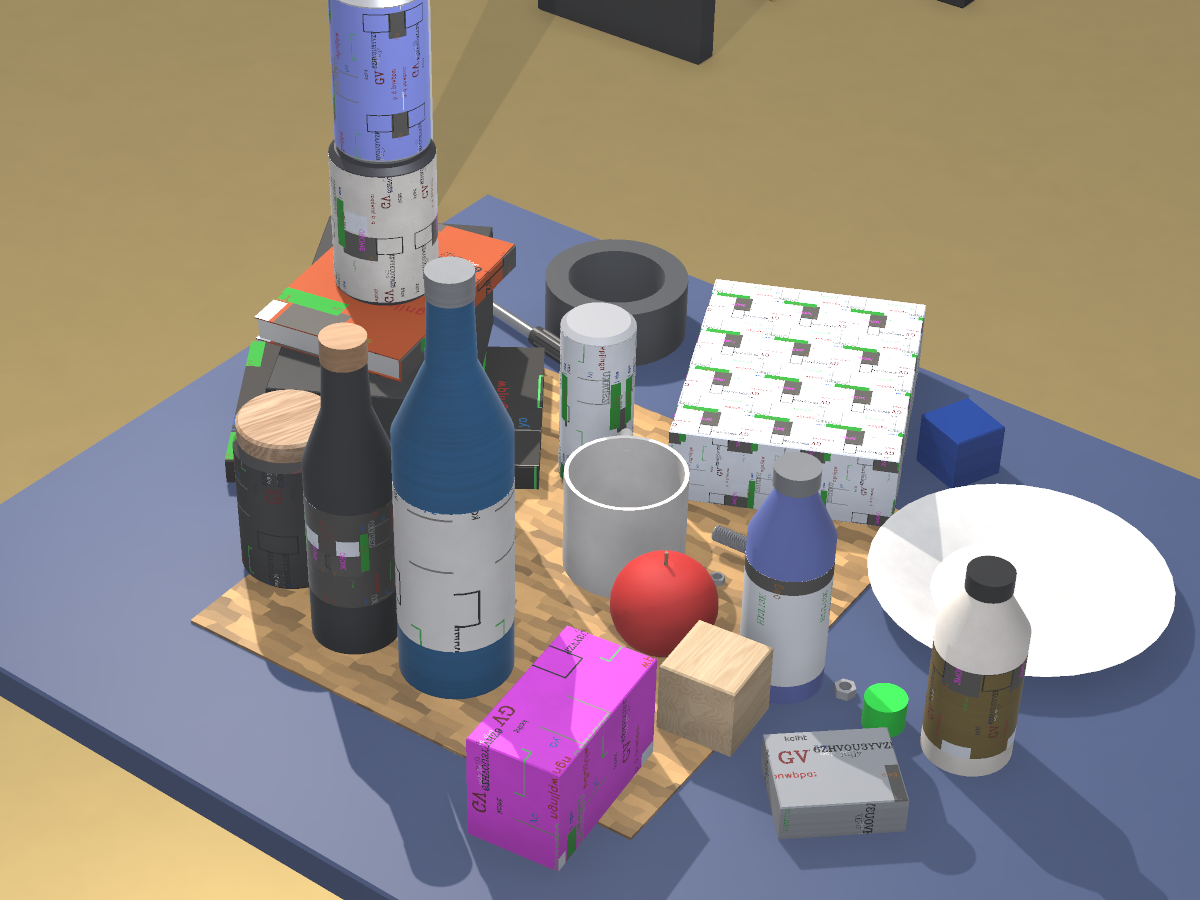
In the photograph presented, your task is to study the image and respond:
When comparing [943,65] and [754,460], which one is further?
[943,65]

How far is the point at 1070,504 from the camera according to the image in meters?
1.728

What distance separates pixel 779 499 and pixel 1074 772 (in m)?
0.256

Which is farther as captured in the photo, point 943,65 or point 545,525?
point 943,65

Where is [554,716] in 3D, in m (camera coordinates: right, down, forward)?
(-0.027, 0.158, 1.446)

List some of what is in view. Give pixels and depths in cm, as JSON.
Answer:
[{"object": "can", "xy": [383, 225], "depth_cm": 167.3}, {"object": "bottle", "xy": [453, 505], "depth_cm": 148.1}]

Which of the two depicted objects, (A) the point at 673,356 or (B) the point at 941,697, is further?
(A) the point at 673,356

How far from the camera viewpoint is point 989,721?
150.2 centimetres

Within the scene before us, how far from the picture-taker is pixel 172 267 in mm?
3456

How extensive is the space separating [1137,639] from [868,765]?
0.766ft

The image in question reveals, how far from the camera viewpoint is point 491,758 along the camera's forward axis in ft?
4.683

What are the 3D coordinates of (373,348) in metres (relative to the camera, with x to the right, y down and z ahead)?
(-0.155, -0.069, 1.672)

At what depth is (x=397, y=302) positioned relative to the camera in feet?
5.613

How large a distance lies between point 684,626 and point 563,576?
134 mm

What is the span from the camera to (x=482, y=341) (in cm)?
183.2

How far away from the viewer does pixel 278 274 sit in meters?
3.447

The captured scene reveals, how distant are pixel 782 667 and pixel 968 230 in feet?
6.959

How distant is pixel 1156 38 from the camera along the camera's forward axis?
4.105m
